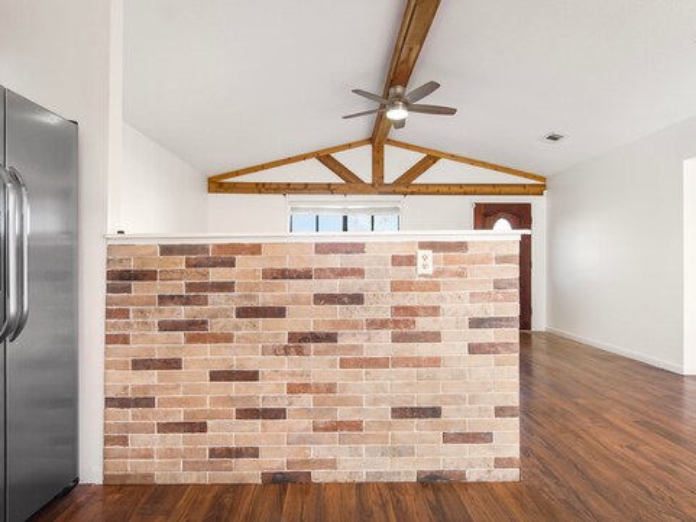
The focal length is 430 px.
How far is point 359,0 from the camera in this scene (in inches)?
120

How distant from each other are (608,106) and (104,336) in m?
4.64

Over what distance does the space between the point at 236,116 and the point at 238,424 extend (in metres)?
3.76

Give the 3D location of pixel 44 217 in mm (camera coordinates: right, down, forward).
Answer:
(-1206, -173, 1692)

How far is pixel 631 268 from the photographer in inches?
191

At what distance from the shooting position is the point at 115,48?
197cm

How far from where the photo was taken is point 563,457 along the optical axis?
2.26m

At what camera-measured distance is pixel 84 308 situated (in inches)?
75.5

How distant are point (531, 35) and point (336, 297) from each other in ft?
8.87

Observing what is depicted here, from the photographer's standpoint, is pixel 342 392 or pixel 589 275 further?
pixel 589 275

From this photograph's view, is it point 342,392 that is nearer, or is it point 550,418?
point 342,392

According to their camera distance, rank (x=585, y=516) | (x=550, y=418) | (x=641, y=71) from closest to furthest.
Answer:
(x=585, y=516)
(x=550, y=418)
(x=641, y=71)

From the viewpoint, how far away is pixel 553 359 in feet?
15.4

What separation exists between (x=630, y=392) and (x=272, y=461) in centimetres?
300

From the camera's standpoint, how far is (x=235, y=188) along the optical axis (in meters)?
6.86

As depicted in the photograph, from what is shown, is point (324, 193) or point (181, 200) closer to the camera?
point (181, 200)

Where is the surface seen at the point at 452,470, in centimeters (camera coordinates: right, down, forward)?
(47, 94, 195)

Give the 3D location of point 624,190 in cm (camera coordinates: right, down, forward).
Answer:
(315, -81, 498)

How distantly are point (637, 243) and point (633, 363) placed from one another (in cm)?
129

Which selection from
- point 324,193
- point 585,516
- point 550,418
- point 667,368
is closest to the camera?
point 585,516

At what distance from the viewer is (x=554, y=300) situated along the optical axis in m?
6.59

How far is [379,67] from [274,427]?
3452 mm

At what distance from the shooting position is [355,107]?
5.18 meters
